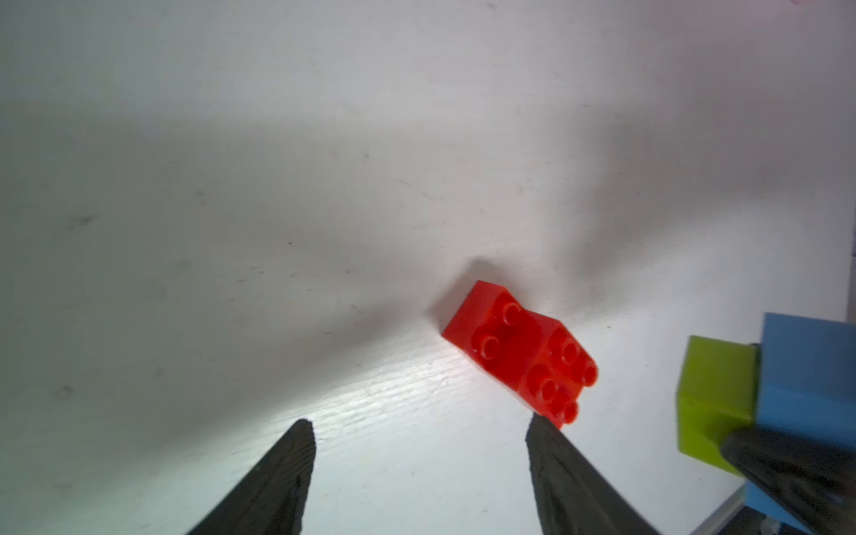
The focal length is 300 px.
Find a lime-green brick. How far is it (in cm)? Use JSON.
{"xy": [714, 420], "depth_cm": 11.3}
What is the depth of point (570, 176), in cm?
15.9
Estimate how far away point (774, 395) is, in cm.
9.4
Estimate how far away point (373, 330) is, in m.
0.124
